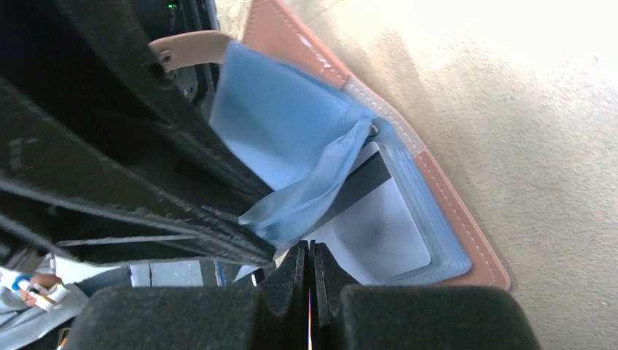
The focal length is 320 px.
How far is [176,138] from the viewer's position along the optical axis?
0.11 m

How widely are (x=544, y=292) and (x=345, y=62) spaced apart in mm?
134

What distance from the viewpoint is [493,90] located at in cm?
11.5

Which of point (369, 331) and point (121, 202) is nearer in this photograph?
point (369, 331)

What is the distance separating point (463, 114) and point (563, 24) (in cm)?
4.0

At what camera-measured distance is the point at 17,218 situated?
9.2 centimetres

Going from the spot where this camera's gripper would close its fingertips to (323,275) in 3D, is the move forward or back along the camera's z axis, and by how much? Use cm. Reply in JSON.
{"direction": "back", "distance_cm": 5.0}

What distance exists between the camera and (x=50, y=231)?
0.10 metres

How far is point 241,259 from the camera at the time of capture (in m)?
0.13

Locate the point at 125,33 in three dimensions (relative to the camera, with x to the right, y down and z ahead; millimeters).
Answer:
(-58, -45, 96)

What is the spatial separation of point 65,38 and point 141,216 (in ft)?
0.18

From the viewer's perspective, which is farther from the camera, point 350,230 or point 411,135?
point 350,230

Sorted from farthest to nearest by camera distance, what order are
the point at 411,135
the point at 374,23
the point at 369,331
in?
the point at 374,23 > the point at 411,135 > the point at 369,331

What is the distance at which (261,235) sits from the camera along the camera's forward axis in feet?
0.42

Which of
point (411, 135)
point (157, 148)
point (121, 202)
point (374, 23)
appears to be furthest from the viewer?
point (374, 23)

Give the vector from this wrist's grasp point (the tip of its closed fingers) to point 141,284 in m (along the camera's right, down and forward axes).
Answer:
(-0.329, 0.165, 0.452)

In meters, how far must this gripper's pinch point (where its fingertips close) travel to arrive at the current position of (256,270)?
0.13

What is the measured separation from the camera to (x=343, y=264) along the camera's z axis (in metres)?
0.16

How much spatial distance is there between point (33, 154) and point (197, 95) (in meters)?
0.26

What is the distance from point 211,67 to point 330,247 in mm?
219

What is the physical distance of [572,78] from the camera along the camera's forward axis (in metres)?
0.10

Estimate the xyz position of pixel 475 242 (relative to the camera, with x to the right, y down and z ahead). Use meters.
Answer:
(0.062, 0.024, 0.120)

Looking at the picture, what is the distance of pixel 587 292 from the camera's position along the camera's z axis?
0.10m

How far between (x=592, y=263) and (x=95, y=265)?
0.575 feet

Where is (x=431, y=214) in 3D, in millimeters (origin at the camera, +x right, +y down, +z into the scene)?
(46, 14, 126)

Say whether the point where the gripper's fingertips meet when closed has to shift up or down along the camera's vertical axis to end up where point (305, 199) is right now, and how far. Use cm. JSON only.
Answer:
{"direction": "up", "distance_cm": 2.8}

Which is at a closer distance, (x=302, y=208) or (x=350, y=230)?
(x=302, y=208)
